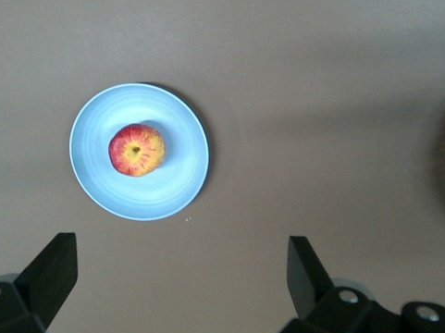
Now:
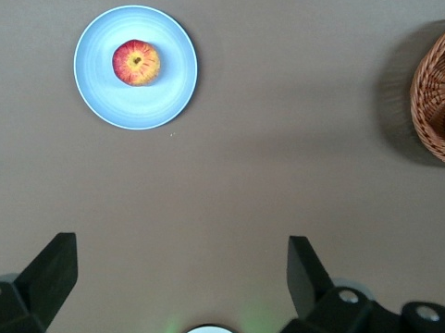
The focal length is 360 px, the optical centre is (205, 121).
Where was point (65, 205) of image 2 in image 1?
[77, 299]
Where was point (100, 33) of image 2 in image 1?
[96, 115]
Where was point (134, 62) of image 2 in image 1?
[133, 152]
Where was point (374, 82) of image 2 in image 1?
[430, 147]
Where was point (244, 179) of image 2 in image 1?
[276, 267]
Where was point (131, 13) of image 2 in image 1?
[128, 90]
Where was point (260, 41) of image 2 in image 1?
[282, 108]
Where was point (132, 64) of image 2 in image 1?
[131, 154]
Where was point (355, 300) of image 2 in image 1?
on the gripper
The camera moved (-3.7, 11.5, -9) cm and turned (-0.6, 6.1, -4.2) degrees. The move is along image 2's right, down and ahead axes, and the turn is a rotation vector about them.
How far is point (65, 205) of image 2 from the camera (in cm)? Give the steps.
In image 1: (77, 299)
Lens distortion: small
Corrected for the turn = (77, 299) rotated by (0.6, -6.1, 4.2) degrees = (19, 291)
Disparity in y = 291 − 205 = 86 px
Pixels from centre = 291 − 121 = 170 px
Depth = (focal length × move down − pixels from centre × move ahead) / disparity = (360 × 11.5 − 170 × (-9)) / 86 = (4140 − (-1530)) / 86 = 5670 / 86 = 65.9 cm
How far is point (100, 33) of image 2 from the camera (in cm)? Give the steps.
In image 1: (96, 115)
Lens distortion: small
Corrected for the turn = (96, 115) rotated by (0.6, -6.1, 4.2) degrees = (53, 101)
Disparity in y = 101 − 33 = 68 px
Pixels from centre = 101 − 121 = -20 px
Depth = (focal length × move down − pixels from centre × move ahead) / disparity = (360 × 11.5 − (-20) × (-9)) / 68 = (4140 − 180) / 68 = 3960 / 68 = 58.2 cm
